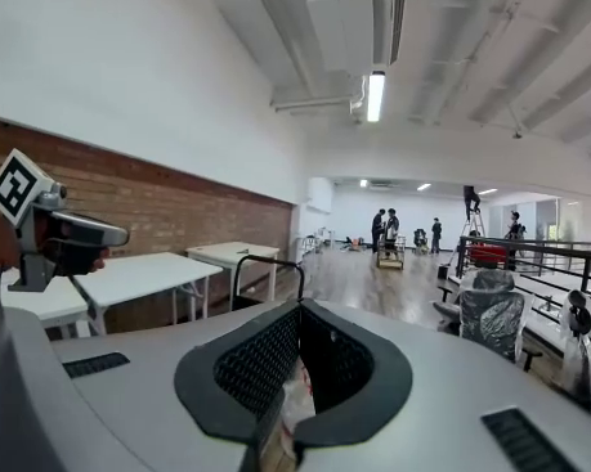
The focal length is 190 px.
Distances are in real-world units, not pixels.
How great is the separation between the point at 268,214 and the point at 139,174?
218.8 centimetres

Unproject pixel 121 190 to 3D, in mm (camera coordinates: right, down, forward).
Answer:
(-1160, -260, 1016)

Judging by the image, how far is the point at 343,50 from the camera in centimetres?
128.1

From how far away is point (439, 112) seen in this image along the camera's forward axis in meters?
2.75

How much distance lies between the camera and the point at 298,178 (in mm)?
3888

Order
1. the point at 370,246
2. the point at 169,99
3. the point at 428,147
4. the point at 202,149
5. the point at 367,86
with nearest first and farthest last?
the point at 169,99
the point at 202,149
the point at 367,86
the point at 428,147
the point at 370,246

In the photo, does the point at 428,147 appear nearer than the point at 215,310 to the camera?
No

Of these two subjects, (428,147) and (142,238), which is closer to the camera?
(142,238)

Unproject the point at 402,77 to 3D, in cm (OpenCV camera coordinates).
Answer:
(166.2, -237.7, 214.2)

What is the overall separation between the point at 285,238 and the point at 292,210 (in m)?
0.68

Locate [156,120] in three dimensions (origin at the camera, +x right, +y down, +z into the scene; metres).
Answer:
(-0.956, -0.752, 1.003)

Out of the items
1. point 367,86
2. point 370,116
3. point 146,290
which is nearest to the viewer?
point 146,290

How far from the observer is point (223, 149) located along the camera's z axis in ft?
5.63

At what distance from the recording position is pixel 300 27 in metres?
1.44

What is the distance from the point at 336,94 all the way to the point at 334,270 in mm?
3499

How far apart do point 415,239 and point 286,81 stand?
5284 mm

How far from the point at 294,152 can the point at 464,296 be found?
338.5cm

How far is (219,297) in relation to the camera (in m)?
2.20

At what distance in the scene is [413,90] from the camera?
2.37 metres

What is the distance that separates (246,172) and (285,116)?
1553 millimetres

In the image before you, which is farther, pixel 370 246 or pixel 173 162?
pixel 370 246

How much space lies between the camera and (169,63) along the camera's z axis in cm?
91.4

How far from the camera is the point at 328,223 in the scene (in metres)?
6.03
